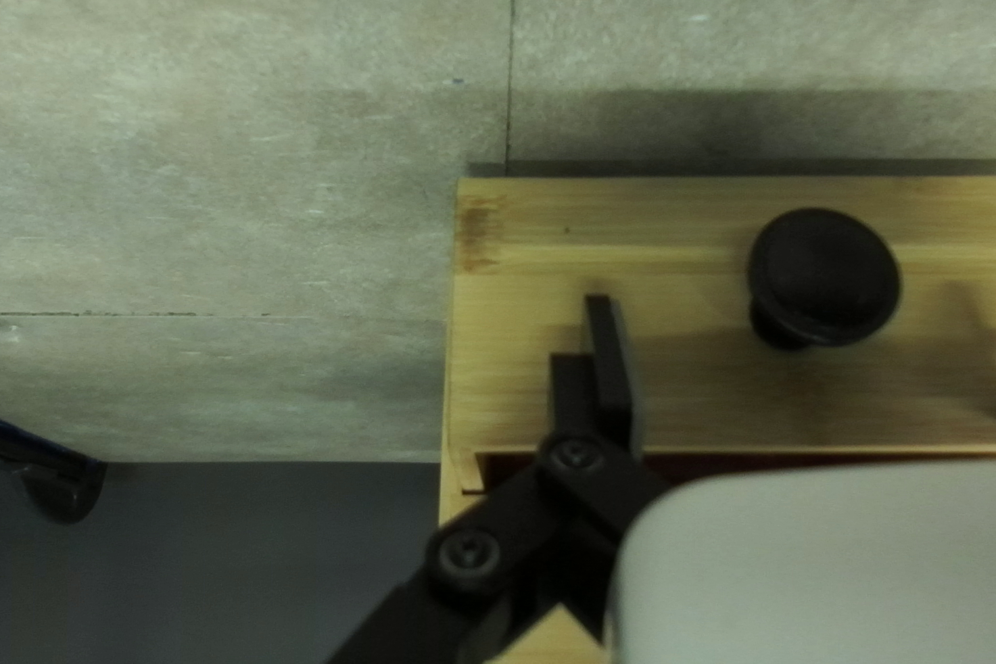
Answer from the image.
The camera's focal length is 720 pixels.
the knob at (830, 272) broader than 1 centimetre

Yes.

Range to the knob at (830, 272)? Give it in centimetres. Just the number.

15.9

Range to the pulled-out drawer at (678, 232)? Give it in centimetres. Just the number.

17.6

